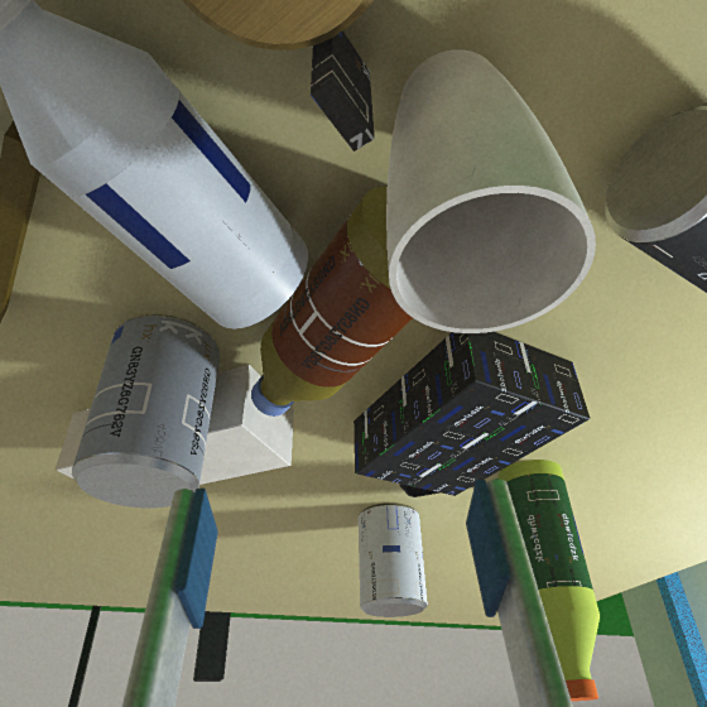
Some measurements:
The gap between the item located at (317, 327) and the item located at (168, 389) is 26 millimeters.
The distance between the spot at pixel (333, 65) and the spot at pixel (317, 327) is 137 millimeters.
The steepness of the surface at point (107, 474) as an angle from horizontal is 0°.
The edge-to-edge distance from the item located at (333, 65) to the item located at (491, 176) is 9 millimeters.
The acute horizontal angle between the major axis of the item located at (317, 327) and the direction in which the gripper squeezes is 60°.
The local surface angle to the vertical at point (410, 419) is 1°.
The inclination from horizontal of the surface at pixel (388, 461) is 0°.
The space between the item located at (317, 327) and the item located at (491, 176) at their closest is 20 millimeters.
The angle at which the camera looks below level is 37°.
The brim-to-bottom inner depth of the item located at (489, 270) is 108 millimeters.
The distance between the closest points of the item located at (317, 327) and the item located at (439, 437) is 64 millimeters.
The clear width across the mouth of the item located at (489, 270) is 65 millimeters.
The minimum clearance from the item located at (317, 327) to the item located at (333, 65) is 46 millimeters.
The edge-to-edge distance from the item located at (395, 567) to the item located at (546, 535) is 111 millimeters.
